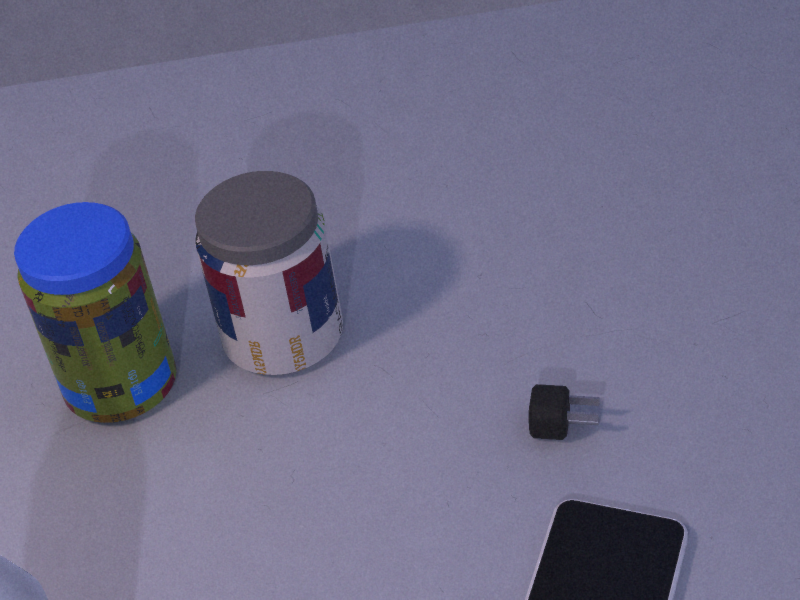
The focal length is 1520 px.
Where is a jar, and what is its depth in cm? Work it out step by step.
Pixel: (268, 272)
Endpoints: (245, 173), (294, 371)
Span in pixels = sqrt((294 - 245)^2 + (371 - 173)^2) = 204 px
Real span ≈ 13.0 cm
Depth = focal length * real span / span in pixels = 1520 * 13.0 / 204 = 96.9 cm
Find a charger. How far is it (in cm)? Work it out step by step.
Pixel: (557, 411)
Endpoints: (529, 410), (597, 414)
Span in pixels = sqrt((597 - 529)^2 + (414 - 410)^2) = 68 px
Real span ≈ 4.0 cm
Depth = focal length * real span / span in pixels = 1520 * 4.0 / 68 = 89.4 cm
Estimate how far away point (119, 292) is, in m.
0.897
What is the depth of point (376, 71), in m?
1.210
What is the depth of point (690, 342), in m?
0.966
